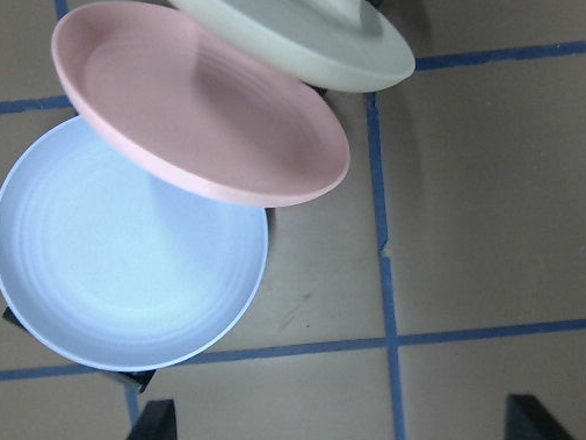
Checking: how far is the point at <351, 268> from the point at <326, 184>?
[A] 40 mm [B] 158 mm [C] 79 mm [D] 314 mm
[B] 158 mm
Checking: how far is the point at <520, 409> from the point at <483, 117>?
[A] 240 mm [B] 354 mm
[B] 354 mm
Checking: how far is the point at <380, 379> from the point at <405, 139>?
[A] 214 mm [B] 59 mm [C] 31 mm [D] 112 mm
[A] 214 mm
checking depth order, the point at <380, 379> or the point at <70, 89> nearer the camera?
[A] the point at <380, 379> [B] the point at <70, 89>
[B] the point at <70, 89>
Does the point at <483, 117> or the point at <326, 184> sit farther from the camera?
[A] the point at <326, 184> [B] the point at <483, 117>
[B] the point at <483, 117>
What distance separates the point at <351, 268> from the camera?
[A] 467 mm [B] 1069 mm [C] 707 mm [D] 1618 mm
[A] 467 mm
Camera distance of the point at <520, 409>?
[A] 308 mm [B] 206 mm [C] 138 mm
[C] 138 mm
does the point at <405, 139> exceed 800 mm in distance from the camera
[A] Yes [B] No
[B] No
